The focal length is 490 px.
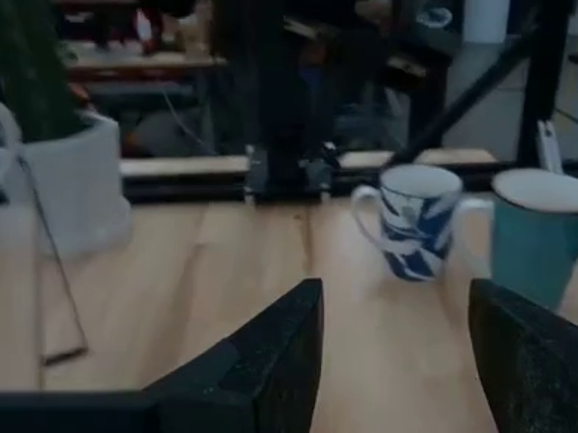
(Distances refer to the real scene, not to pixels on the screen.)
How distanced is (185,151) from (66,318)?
9.158 feet

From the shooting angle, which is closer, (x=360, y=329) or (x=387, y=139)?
(x=360, y=329)

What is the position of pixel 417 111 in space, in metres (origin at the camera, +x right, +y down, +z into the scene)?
(0.458, -0.376, 1.681)

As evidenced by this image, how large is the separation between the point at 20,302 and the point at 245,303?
246 mm

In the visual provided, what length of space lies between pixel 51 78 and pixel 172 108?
300.2cm

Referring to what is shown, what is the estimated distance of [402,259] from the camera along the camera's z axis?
49.2 centimetres

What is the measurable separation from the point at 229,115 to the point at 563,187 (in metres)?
3.095

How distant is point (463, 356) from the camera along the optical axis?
407 mm

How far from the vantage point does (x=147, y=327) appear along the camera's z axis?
1.585ft

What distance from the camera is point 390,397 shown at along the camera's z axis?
377 millimetres

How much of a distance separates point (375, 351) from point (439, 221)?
0.457 feet

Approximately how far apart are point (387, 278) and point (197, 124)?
3.097 meters

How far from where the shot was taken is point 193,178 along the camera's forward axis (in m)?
0.765

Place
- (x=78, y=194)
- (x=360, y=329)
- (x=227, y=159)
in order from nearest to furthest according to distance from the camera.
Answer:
(x=360, y=329)
(x=78, y=194)
(x=227, y=159)

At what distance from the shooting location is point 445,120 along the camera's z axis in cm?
63.8

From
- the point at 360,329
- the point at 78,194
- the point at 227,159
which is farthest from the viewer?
the point at 227,159

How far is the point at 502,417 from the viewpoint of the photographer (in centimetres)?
8.3

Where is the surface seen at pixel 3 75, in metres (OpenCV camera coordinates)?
(-0.297, -0.149, 0.556)

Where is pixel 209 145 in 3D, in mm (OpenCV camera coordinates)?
(-500, -461, 3254)

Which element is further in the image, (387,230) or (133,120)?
(133,120)

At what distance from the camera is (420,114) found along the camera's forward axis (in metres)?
1.666

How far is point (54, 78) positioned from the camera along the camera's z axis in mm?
574

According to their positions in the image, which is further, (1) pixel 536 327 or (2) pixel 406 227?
(2) pixel 406 227
